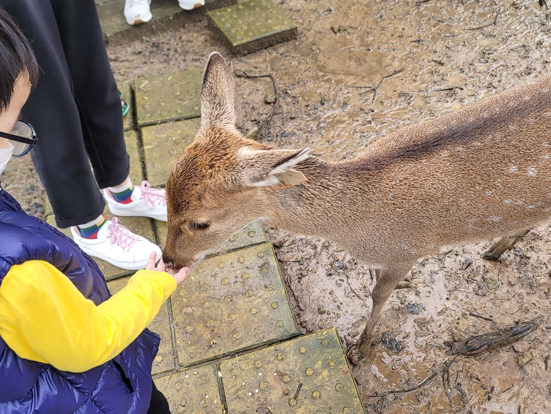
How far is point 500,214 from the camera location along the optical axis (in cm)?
247

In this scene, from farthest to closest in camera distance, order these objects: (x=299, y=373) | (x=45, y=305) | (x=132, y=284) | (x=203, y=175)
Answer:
(x=299, y=373)
(x=203, y=175)
(x=132, y=284)
(x=45, y=305)

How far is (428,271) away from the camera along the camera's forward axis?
127 inches

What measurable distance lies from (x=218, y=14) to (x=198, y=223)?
12.1ft

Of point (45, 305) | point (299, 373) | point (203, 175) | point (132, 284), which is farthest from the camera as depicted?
point (299, 373)

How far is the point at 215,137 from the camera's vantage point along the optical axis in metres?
2.32

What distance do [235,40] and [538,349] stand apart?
3.92m

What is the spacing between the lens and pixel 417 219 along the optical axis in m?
2.44

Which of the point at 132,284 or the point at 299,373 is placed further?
the point at 299,373

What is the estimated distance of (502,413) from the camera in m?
2.57

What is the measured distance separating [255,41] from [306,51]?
1.80 ft

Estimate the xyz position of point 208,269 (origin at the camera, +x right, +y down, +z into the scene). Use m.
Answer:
(-0.44, 0.42, 3.19)

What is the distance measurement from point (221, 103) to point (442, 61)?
3.03 metres

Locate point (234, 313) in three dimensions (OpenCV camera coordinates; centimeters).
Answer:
(-25, 66, 295)

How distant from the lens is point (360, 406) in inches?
96.3

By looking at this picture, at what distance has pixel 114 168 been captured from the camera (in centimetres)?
318

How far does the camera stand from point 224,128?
7.89ft

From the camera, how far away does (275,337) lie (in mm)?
2802

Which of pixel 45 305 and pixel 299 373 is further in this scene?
pixel 299 373

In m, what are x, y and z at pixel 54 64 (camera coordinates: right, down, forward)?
(-1.04, -0.67, 2.27)

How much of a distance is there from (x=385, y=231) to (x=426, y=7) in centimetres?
378

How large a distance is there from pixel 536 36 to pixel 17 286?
514 cm
